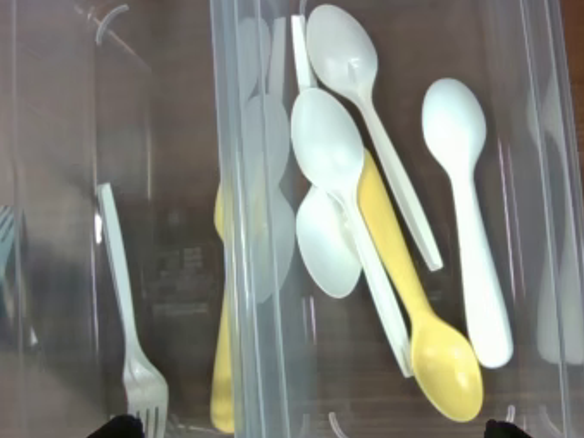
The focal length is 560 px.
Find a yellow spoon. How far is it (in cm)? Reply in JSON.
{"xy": [441, 356], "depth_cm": 29.1}
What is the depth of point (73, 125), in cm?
34.3
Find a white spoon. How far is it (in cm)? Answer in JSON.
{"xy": [452, 119], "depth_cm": 30.2}
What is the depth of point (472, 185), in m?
0.30
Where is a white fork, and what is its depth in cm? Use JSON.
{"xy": [147, 387], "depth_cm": 32.7}
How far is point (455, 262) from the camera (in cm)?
30.9
